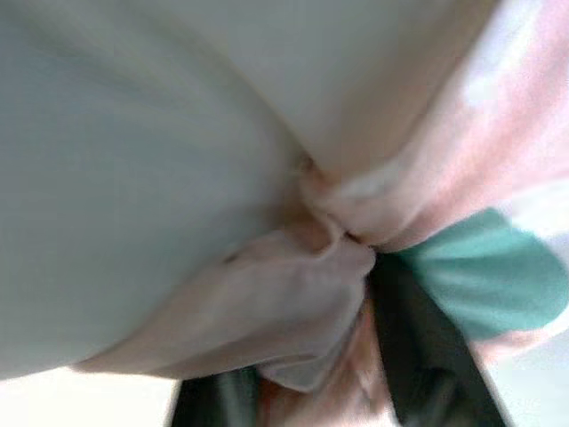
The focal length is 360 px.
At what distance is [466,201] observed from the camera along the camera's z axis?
0.253 feet

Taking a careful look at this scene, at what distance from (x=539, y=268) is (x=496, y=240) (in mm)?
15

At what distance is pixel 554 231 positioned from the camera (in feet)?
0.281

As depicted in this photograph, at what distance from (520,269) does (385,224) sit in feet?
0.143

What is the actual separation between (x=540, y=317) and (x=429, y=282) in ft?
0.103

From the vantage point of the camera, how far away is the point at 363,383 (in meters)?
0.086

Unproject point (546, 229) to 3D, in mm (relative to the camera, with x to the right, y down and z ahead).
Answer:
(62, 5, 85)

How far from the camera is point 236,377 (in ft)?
0.213

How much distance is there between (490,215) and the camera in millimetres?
82

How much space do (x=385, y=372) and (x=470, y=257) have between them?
0.115 feet

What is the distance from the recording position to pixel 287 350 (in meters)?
0.072

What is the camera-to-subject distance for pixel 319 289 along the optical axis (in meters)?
0.068

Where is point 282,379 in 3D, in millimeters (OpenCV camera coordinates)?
(0, 37, 78)

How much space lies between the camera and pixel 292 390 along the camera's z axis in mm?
80

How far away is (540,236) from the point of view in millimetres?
86

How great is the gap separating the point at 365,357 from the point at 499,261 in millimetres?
40

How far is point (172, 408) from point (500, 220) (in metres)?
0.078

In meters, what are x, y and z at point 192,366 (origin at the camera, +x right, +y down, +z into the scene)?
(-0.016, 0.027, 0.063)
